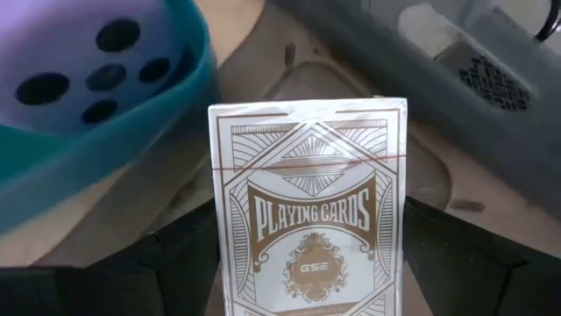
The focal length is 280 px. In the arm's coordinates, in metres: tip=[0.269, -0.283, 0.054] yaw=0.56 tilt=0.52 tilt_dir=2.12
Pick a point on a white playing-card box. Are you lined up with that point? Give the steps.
White playing-card box: pixel (306, 211)
Where the gripper would land: (309, 207)
Offset right in the image ~ -0.003 m
Offset up in the image ~ -0.001 m
Image right, in the arm's axes = (cos(yaw), sin(yaw)) = (cos(0.56), sin(0.56)) = (0.847, 0.531)
Image up, in the arm's axes = (-sin(yaw), cos(yaw)) = (-0.531, 0.847)
Move = offset right * image right + offset up * image up = -0.003 * (0.847, 0.531) + (-0.001) * (-0.531, 0.847) = (-0.002, -0.002) m
New position = tip + move = (0.269, -0.283) + (-0.002, -0.002) = (0.267, -0.285) m
Length of the move = sqrt((-0.002)**2 + (-0.002)**2) = 0.003 m
Lined up (within 0.02 m)? 0.003 < 0.02, so yes
